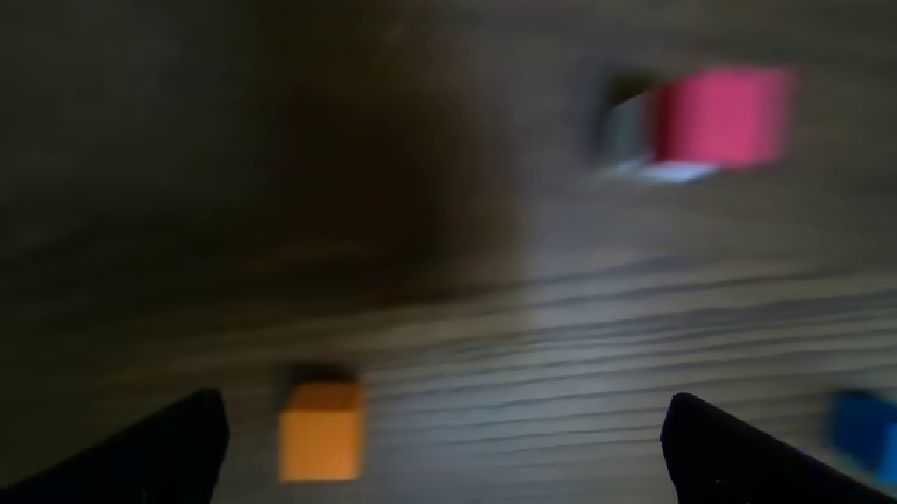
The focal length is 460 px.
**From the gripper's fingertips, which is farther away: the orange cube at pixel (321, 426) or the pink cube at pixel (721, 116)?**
The pink cube.

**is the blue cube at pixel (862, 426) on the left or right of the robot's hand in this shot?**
Right.

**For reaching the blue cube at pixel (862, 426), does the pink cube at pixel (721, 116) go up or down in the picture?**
Down.

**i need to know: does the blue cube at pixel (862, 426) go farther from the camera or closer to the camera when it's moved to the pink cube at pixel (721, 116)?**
Closer.

